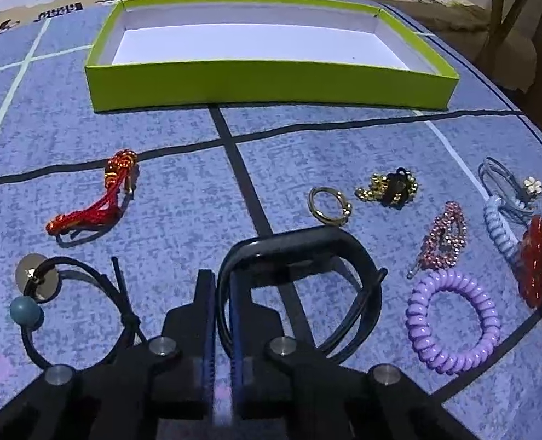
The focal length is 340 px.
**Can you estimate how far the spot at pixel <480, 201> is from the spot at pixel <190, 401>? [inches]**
8.1 in.

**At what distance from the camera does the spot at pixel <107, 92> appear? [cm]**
18.0 cm.

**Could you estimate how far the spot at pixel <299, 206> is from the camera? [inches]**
6.5 in.

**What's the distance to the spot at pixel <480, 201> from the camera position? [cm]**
19.1 cm.

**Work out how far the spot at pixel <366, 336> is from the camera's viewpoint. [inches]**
5.0 in.

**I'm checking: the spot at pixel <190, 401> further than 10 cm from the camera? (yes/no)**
No.

